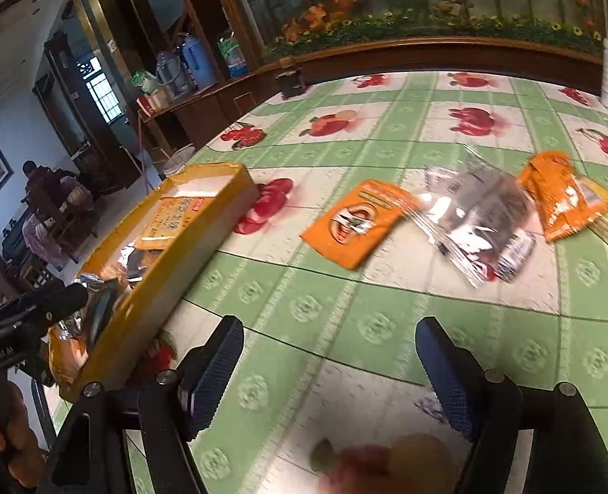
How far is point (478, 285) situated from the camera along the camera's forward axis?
0.152m

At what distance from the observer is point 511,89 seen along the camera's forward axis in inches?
12.45

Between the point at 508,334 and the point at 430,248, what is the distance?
83mm

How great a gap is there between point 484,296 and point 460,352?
0.088 m

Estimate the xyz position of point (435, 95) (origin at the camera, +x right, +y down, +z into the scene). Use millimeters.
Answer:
(201, -239, 361)

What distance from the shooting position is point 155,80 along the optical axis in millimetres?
1491

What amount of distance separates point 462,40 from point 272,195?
106.0cm

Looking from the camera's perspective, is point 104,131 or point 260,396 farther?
point 104,131

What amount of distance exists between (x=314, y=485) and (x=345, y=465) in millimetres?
21

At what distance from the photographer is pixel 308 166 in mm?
315

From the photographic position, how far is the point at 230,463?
5.05 inches

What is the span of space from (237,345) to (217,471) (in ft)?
0.336

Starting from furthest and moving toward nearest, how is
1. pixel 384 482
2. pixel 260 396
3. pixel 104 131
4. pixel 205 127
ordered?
pixel 104 131 > pixel 205 127 > pixel 260 396 > pixel 384 482

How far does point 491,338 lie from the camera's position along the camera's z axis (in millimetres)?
128

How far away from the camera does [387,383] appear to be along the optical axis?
0.447 feet

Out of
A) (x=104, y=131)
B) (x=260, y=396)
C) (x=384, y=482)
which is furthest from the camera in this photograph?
(x=104, y=131)

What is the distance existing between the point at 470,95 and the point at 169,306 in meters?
0.480

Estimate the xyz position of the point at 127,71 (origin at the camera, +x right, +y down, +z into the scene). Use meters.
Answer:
(-1.308, -1.244, 1.435)

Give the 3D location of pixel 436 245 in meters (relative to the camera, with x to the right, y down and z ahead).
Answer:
(0.084, -0.001, 0.165)

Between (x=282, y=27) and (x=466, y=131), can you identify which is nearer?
(x=466, y=131)

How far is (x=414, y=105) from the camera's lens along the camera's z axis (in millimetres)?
349

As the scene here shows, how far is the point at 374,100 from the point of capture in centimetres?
40.3

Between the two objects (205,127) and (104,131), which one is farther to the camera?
(104,131)
